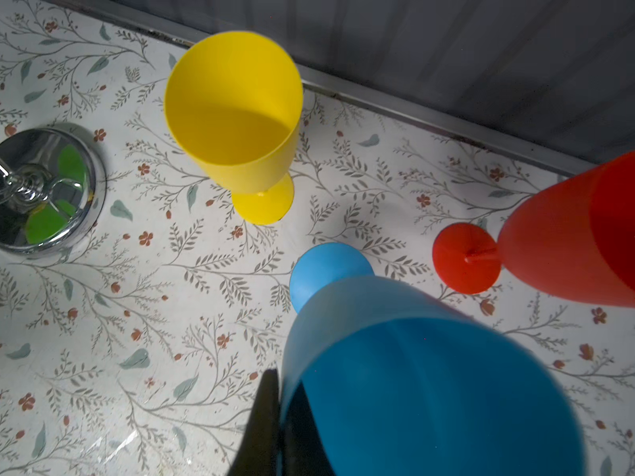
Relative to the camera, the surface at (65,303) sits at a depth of 0.268 m.
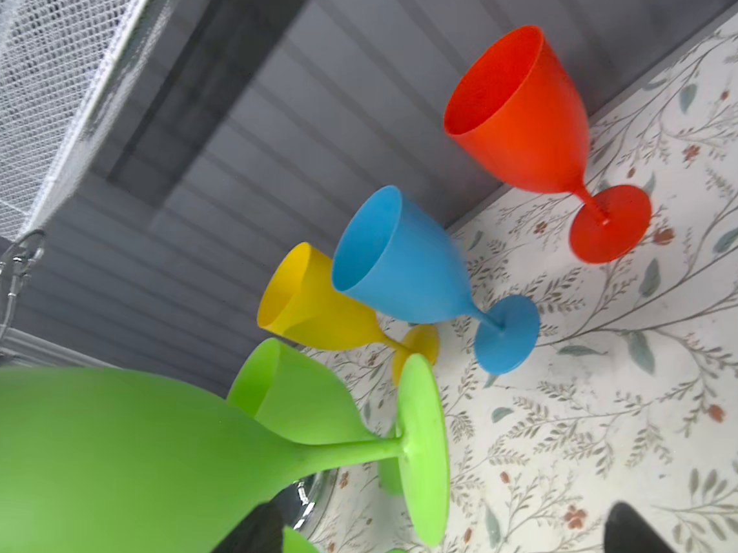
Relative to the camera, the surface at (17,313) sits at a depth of 0.814 m.
